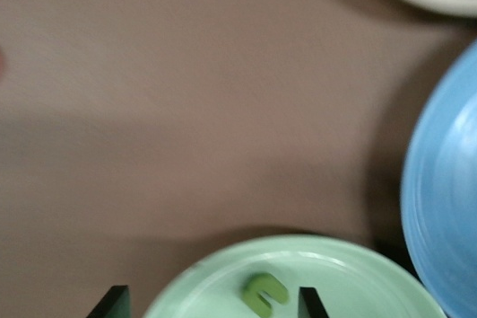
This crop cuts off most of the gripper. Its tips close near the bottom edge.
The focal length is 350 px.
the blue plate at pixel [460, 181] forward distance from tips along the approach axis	3.8 cm
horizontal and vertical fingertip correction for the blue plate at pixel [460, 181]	13.9 cm right, 5.8 cm up
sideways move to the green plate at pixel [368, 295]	9.2 cm right
